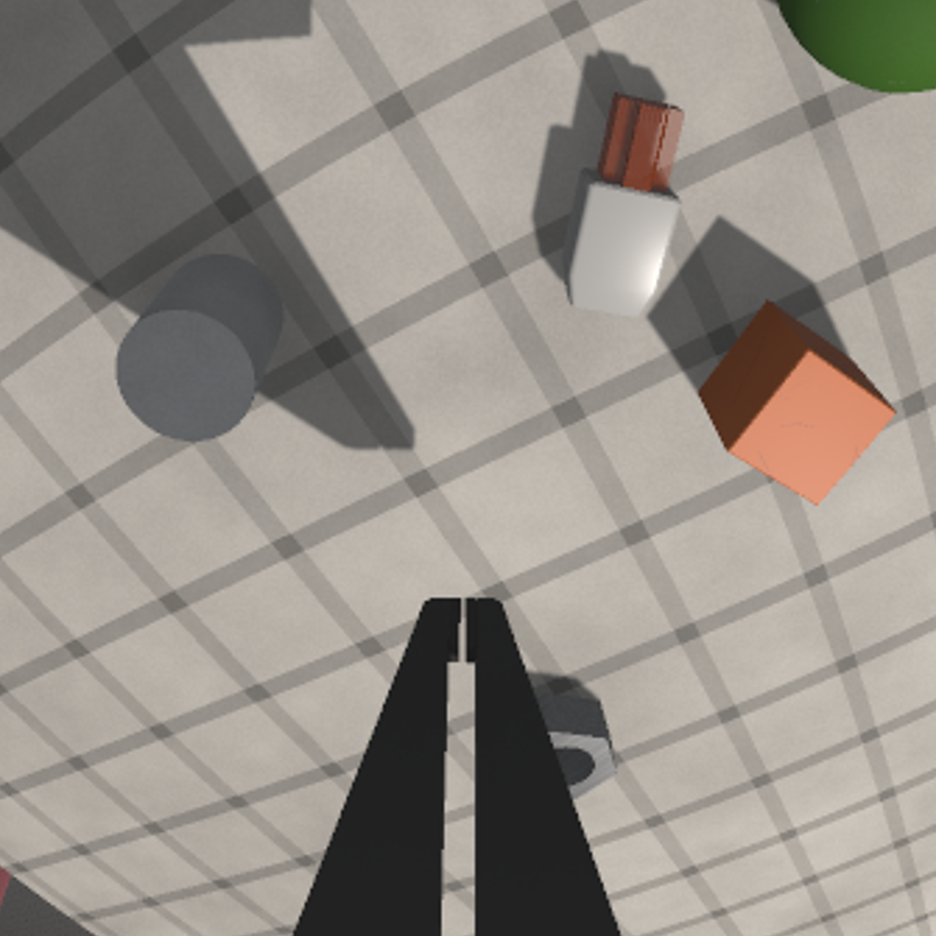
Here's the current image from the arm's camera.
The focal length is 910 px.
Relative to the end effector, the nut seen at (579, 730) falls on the right.
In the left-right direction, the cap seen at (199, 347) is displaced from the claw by 4.3 cm to the left.
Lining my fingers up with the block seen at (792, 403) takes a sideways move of 5.9 cm to the right.
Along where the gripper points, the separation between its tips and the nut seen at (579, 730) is 1.9 cm.
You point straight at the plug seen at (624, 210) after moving 2.7 cm to the right and 7.2 cm up.
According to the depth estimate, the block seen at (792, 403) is 15.5 cm from the camera.
